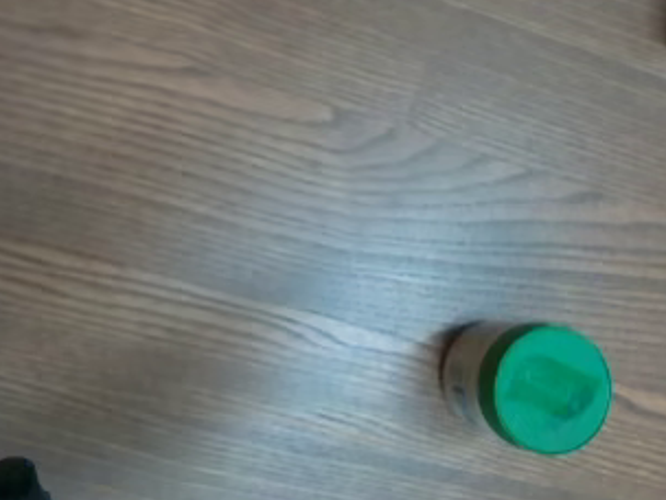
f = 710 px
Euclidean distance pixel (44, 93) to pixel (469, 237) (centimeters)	25.8
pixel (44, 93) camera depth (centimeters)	40.7
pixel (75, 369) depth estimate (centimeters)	39.7
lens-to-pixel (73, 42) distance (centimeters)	41.2
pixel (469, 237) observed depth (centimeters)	43.7
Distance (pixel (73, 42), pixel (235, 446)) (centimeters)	24.4
